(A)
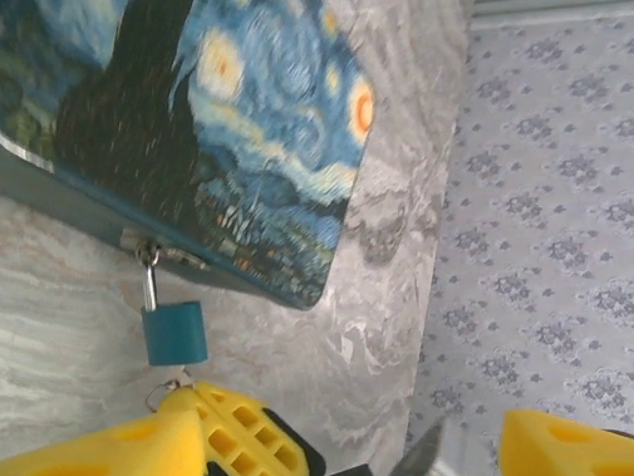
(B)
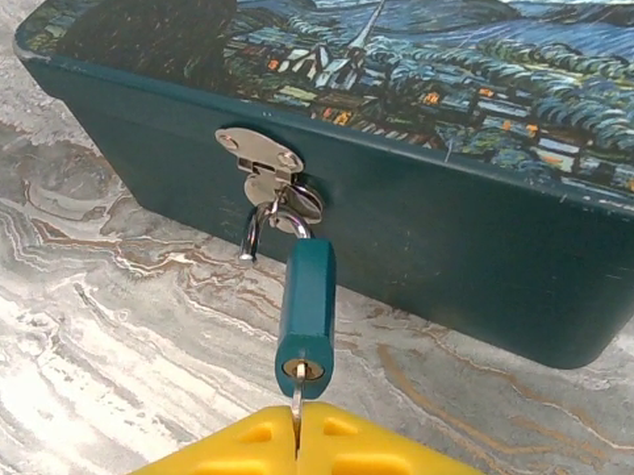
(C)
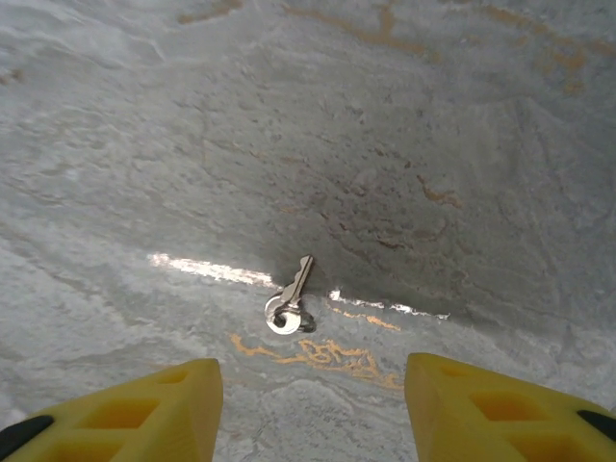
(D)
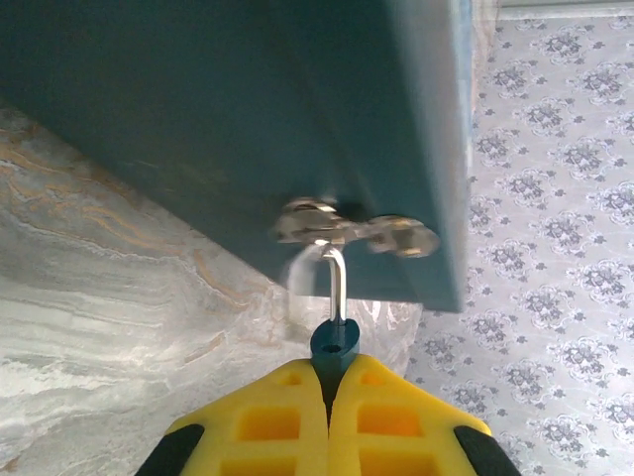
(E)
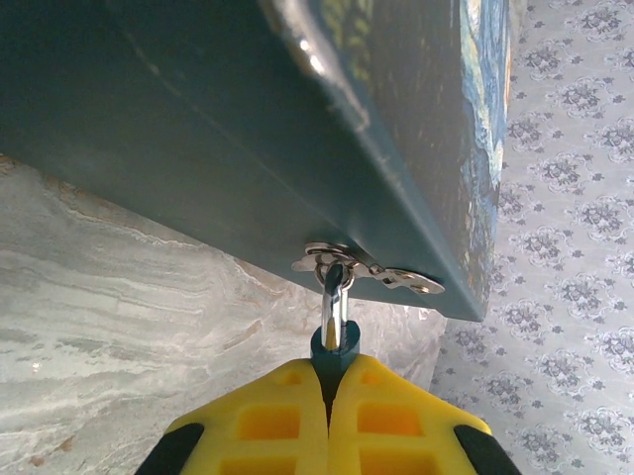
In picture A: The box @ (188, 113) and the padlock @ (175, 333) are 8.2 centimetres apart.
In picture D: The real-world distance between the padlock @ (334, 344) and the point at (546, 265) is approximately 60.4 centimetres.
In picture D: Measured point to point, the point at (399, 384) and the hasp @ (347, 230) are 3.4 centimetres apart.
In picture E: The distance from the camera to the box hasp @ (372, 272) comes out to 9.7 centimetres.
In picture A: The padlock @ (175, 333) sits 19.0 centimetres from the camera.
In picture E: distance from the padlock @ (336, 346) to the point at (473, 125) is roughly 6.4 centimetres
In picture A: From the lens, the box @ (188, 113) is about 16.1 centimetres away.
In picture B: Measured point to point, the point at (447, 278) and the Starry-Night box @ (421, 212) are 2.6 centimetres apart.
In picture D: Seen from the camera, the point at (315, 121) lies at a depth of 6.2 centimetres.
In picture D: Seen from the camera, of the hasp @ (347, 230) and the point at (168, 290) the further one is the point at (168, 290).
